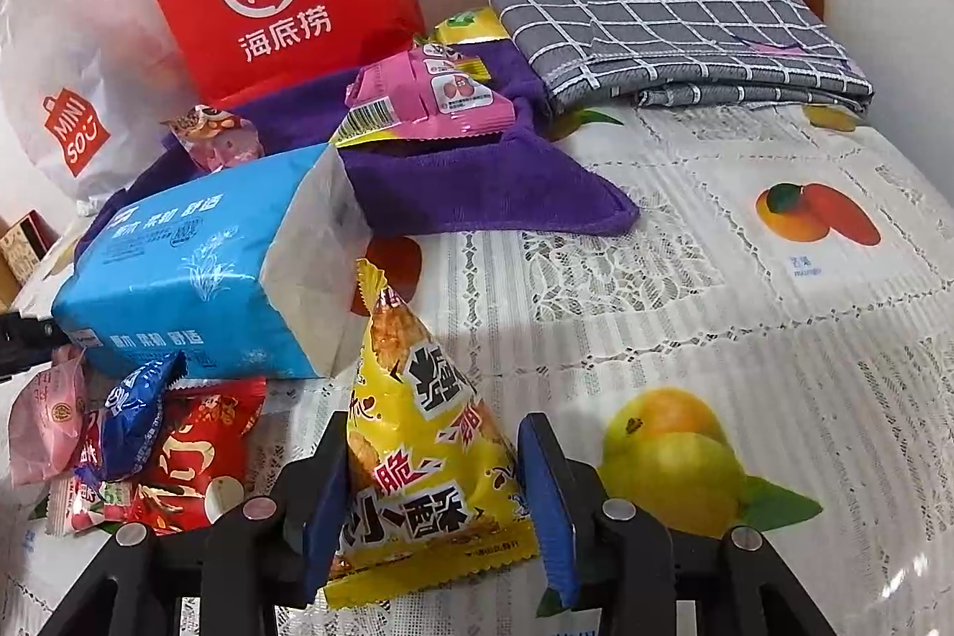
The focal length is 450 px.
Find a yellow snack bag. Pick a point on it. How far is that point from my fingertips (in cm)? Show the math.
Where the fingertips would meet: pixel (443, 434), depth ≈ 12.9 cm
Yellow snack bag: pixel (436, 506), depth ≈ 9.5 cm
Forward = object depth − fingertip depth = 9.5 − 12.9 = -3.4 cm
Right of the fingertips ≈ -0.2 cm
Down from the fingertips ≈ 0.8 cm
Distance = √(forward² + right² + down²) = √((-3.4)² + (-0.2)² + 0.8²) = 3.5 cm
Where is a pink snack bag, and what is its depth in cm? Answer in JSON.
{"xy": [420, 93], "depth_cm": 20.7}
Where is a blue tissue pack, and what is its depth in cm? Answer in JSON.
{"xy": [233, 269], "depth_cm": 13.1}
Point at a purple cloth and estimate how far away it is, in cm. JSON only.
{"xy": [512, 178], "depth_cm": 18.4}
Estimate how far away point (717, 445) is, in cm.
11.0
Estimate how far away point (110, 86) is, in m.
0.311
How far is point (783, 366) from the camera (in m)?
0.119
